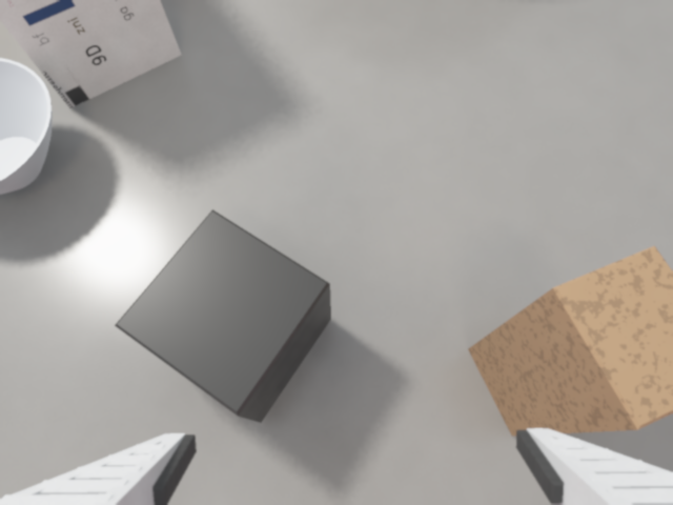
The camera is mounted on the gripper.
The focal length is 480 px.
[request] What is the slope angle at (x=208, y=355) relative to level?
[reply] 0 deg
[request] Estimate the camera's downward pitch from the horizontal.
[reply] 68 deg
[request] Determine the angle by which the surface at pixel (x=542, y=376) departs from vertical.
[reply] 0 deg
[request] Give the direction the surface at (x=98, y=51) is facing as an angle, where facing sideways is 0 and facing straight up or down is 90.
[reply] 0 deg
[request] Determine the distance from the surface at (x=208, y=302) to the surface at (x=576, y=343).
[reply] 12.2 centimetres
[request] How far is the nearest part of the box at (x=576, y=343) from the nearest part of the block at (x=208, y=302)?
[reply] 6.6 centimetres
